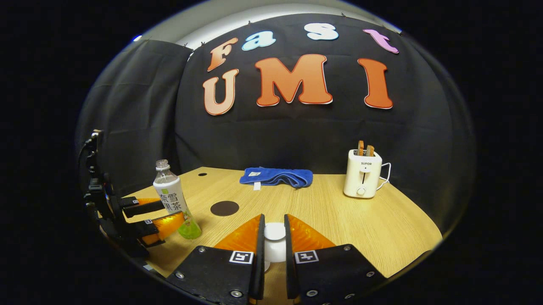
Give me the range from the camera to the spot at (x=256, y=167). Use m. 0.746 m.
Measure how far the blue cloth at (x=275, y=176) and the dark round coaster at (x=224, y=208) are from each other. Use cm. 26.4 cm.
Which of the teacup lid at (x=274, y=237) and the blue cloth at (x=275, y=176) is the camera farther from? The blue cloth.
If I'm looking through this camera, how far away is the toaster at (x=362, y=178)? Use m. 0.343 m.
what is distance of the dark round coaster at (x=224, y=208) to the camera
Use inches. 14.9 in.
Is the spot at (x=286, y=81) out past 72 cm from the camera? No.
